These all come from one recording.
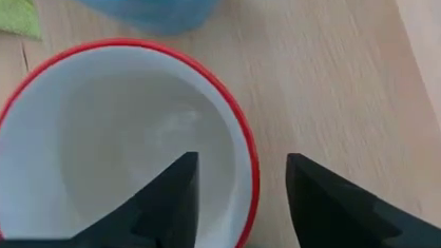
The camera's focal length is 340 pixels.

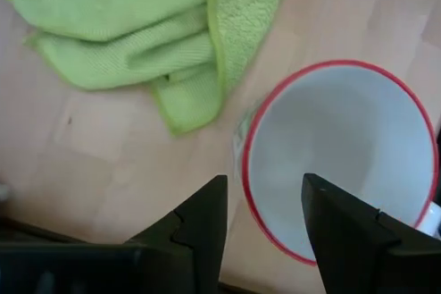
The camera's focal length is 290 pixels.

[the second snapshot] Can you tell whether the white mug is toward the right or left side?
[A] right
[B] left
[A] right
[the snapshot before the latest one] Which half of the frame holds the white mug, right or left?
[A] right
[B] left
[B] left
